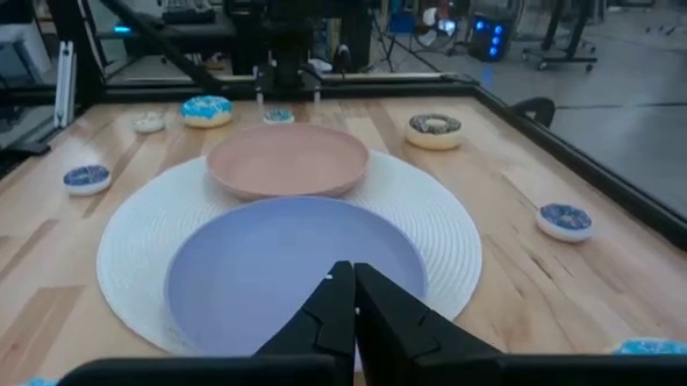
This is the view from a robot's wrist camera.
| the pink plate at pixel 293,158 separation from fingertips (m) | 0.39 |
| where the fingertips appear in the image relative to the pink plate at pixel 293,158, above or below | below |
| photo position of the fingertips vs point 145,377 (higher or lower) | higher |
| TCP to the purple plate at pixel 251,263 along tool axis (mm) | 188 |
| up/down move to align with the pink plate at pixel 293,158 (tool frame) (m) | down by 0.05 |
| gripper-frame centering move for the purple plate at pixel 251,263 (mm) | left by 65 / down by 97 |
